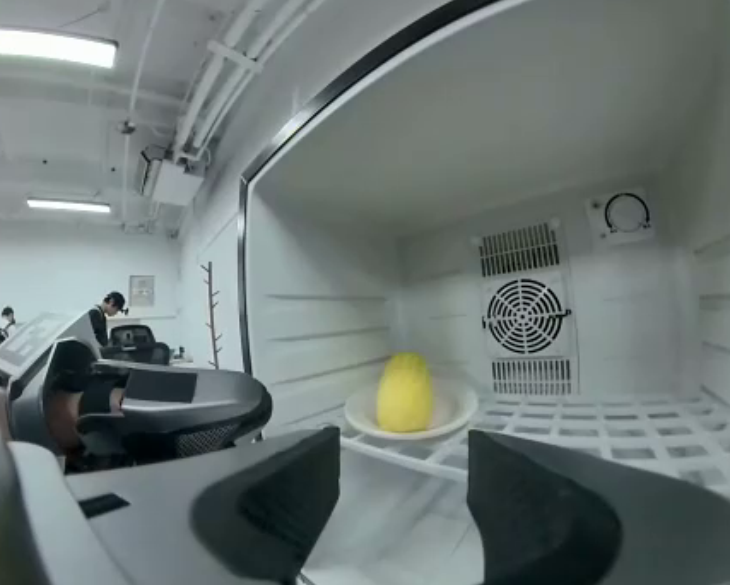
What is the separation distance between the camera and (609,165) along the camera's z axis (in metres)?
0.157

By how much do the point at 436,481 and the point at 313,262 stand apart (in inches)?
13.32

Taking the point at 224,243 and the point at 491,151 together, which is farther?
the point at 224,243

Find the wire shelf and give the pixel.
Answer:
[618, 437]

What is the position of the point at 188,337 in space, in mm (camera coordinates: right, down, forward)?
(-2463, 601, 3287)

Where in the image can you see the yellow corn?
(404, 394)

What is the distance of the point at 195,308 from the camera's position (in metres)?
2.968

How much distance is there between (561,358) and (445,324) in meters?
0.143

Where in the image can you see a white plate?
(450, 416)

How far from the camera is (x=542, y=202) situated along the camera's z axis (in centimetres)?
23.0

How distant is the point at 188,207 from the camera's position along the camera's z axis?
10.888 feet

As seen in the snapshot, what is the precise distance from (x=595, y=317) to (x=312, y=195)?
0.307 meters

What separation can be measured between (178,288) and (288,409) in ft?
14.623

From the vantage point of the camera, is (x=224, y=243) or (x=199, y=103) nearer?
(x=199, y=103)

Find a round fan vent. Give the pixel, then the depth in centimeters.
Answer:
(525, 317), 23.5 centimeters

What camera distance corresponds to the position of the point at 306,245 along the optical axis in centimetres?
27.1

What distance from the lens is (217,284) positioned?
2370 millimetres

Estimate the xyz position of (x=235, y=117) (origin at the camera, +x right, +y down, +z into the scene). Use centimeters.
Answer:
(-138.1, -179.5, 230.2)

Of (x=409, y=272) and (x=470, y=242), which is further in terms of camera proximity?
(x=409, y=272)

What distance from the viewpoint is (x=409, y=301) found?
1.156 ft

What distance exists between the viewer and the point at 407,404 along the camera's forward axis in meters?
0.174
